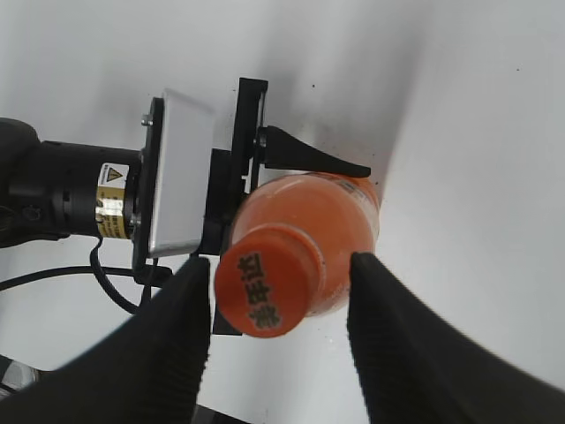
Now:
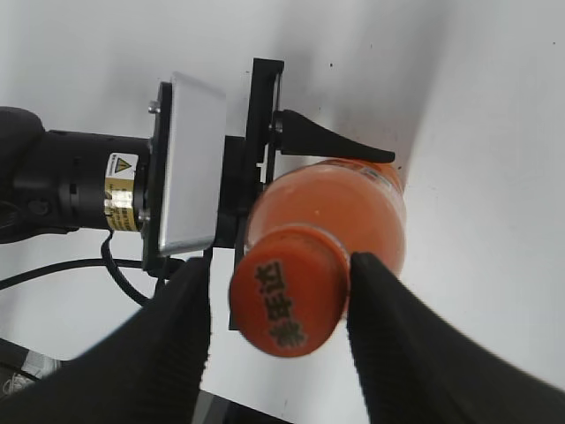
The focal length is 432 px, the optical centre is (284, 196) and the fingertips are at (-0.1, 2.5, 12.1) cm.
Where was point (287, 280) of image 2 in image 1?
[265, 269]
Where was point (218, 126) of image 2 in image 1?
[206, 140]
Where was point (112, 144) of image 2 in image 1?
[104, 154]
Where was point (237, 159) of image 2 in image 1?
[222, 171]
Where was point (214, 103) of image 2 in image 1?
[203, 119]
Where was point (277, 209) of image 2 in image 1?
[259, 212]
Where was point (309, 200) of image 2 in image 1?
[288, 204]
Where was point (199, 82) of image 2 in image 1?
[189, 98]
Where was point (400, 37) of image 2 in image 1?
[377, 59]
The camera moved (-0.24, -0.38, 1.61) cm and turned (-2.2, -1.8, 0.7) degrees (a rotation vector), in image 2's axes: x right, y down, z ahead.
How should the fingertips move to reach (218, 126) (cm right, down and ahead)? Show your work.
In image 1: (206, 140)
Lens distortion: small
Corrected for the turn = (206, 140) rotated by (2.2, 1.8, -0.7) degrees = (219, 124)
Parallax in y = 124 - 126 = -2 px, too small to triangulate
Depth by eye: about 17.3 cm
Right of the camera = (x - centre x) * depth / focal length = (218 - 284) * 17.3 / 432 = -2.6 cm
Down from the camera = (y - centre y) * depth / focal length = (126 - 196) * 17.3 / 432 = -2.8 cm
From the fingertips = (right, down, depth) - fingertips = (-2.6, -2.8, 17.3) - (-0.1, 2.5, 12.1) = (-2.5, -5.3, 5.2) cm
If I closed now, would that point be between the fingertips? no
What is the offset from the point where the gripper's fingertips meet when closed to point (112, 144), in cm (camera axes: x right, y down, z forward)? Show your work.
In image 1: (104, 154)
Lens distortion: small
Corrected for the turn = (104, 154) rotated by (2.2, 1.8, -0.7) degrees = (118, 140)
Parallax in x = 118 - 112 = 6 px, too small to triangulate
Depth by eye: about 23.9 cm
Right of the camera = (x - centre x) * depth / focal length = (112 - 284) * 23.9 / 432 = -9.5 cm
Down from the camera = (y - centre y) * depth / focal length = (144 - 196) * 23.9 / 432 = -2.9 cm
From the fingertips = (right, down, depth) - fingertips = (-9.5, -2.9, 23.9) - (-0.1, 2.5, 12.1) = (-9.4, -5.4, 11.8) cm
If I closed now, would that point be between the fingertips? no
